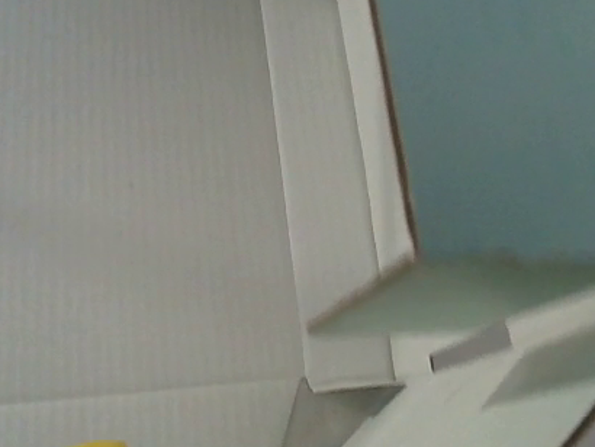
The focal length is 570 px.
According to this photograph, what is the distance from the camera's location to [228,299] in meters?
0.181

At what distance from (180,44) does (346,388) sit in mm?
136

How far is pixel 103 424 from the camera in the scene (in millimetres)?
161

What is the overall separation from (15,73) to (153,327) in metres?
0.103

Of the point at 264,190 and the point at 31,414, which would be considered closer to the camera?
the point at 31,414

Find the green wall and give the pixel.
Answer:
(505, 92)

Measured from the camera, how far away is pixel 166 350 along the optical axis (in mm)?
172

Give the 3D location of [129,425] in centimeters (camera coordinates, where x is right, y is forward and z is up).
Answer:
(-4.9, 16.2, -6.0)

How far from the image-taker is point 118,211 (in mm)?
186

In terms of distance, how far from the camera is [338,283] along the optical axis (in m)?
0.189

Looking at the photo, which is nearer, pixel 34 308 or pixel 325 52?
pixel 34 308

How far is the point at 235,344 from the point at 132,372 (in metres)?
0.032

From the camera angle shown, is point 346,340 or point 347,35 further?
point 347,35

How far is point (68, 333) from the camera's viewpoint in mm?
169

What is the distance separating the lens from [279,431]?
16.9 cm

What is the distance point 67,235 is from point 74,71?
0.062 metres

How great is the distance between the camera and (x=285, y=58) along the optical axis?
0.219m

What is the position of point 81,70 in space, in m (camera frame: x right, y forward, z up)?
(-0.076, 0.202, 0.054)
